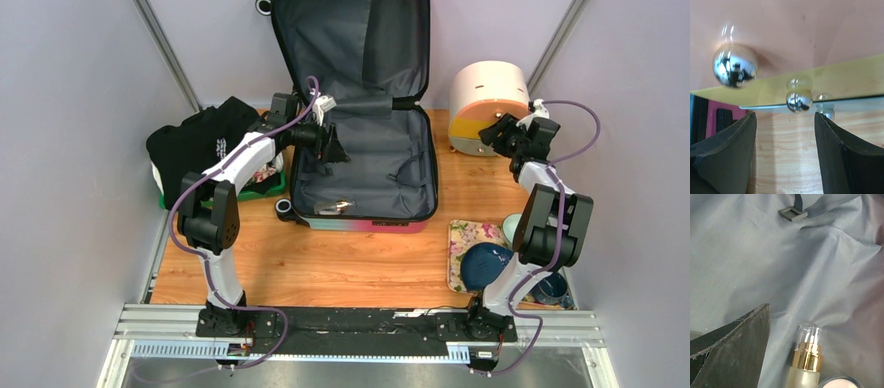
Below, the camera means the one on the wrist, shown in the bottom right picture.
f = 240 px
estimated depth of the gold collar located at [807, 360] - 286 mm
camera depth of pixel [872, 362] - 280 mm
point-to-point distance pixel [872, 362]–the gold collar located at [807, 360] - 79 mm
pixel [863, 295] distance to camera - 335 mm
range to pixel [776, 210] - 328 mm
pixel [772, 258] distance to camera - 318 mm
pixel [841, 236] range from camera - 336 mm
